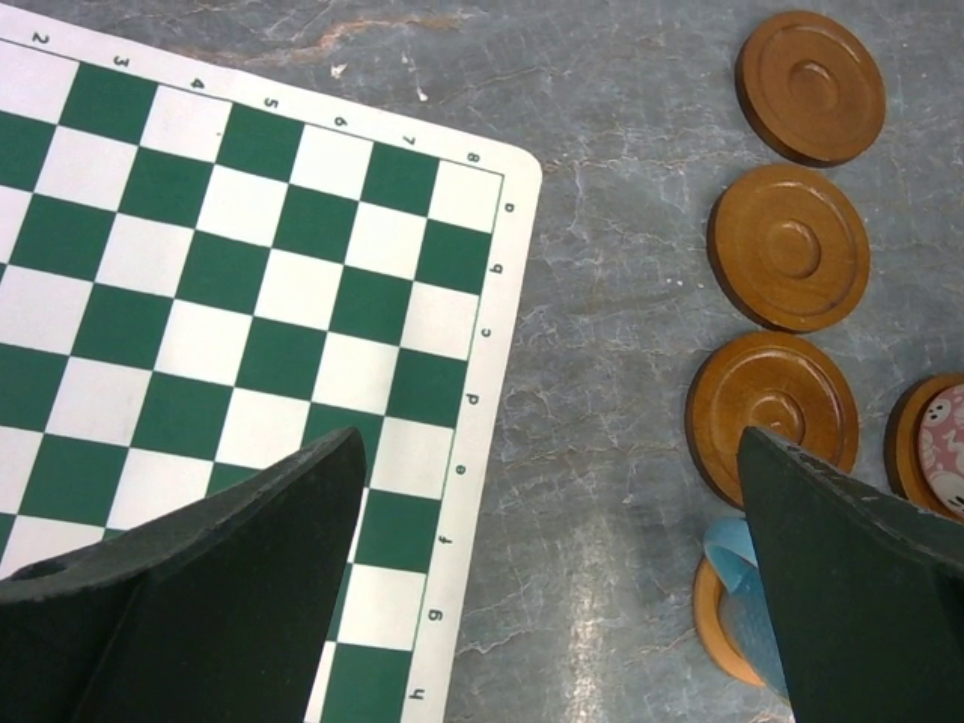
### I need to know whether the brown coaster seen at (790, 255) is narrow enough for fingers that open to 0.08 meters. Is it?
a: No
b: Yes
a

### Does the brown coaster seen at (790, 255) need to be pushed right or left to be horizontally centred in the photo?
a: left
b: right
a

